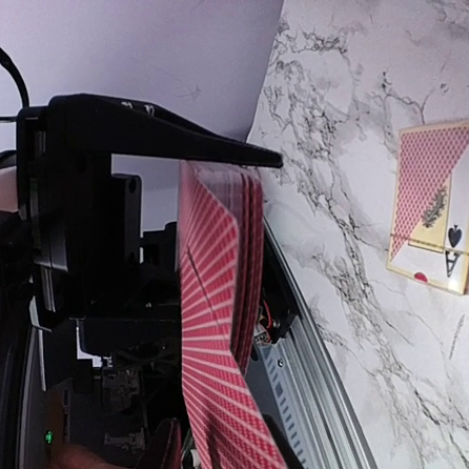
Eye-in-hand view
Operator: How far are the fingers' ends from the box seen at (449, 160)? Tell me briefly.
Robot: The Euclidean distance from the gripper fingertips to the box seen at (449, 160) is 17.4 centimetres.
